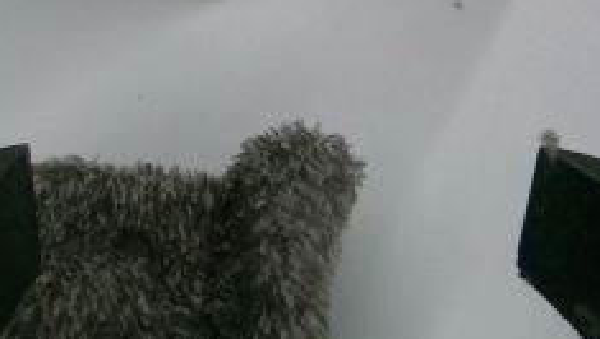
Which of these is closer to the viewer: the cloth at (200, 296) or the surface at (476, 1)? the cloth at (200, 296)
Which of these is closer to the viewer: the surface at (417, 289) or the surface at (478, 19)? the surface at (417, 289)
Which of these is closer to the viewer: the surface at (200, 251) or the surface at (72, 54)? the surface at (200, 251)
Which of these is closer to the viewer: the surface at (381, 44) or the surface at (248, 136)? the surface at (248, 136)
